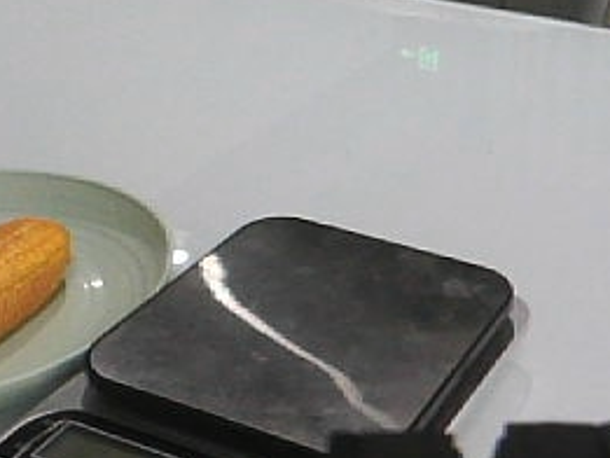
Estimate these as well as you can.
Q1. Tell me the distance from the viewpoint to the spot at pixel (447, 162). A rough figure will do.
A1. It's about 27 in away.

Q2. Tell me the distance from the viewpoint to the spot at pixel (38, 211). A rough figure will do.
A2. It's about 24 in away.

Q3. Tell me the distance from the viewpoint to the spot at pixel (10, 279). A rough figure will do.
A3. It's about 20 in away.

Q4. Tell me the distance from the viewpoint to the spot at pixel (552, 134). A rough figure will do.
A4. It's about 29 in away.

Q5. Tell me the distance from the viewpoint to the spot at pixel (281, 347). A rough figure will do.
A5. It's about 18 in away.

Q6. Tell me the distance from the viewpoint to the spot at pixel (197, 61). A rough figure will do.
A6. It's about 33 in away.

